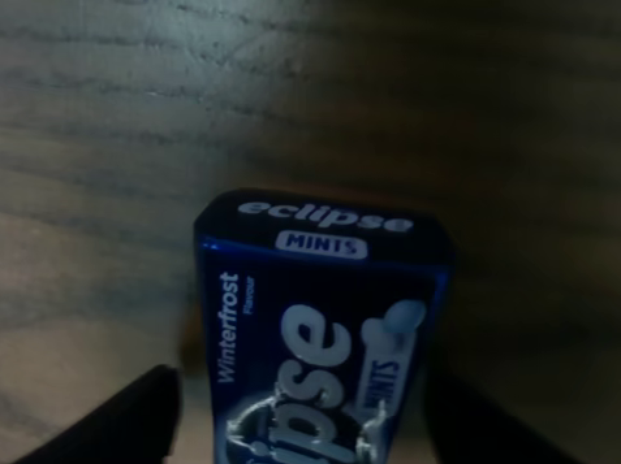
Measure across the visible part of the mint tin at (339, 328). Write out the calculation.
Actual size ≈ 3.8 cm
Opposite edges: (205, 328), (431, 328)
Size in pixels = 431 - 205 = 226 px
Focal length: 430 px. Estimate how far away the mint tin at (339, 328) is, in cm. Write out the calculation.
Depth = focal length · actual size / size in pixels = 430 · 3.8 / 226 = 7.2 cm
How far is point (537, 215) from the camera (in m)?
0.078
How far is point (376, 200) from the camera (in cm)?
8.1
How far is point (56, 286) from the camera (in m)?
0.097
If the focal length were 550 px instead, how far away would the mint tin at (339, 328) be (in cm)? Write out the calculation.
Depth = focal length · actual size / size in pixels = 550 · 3.8 / 226 = 9.2 cm
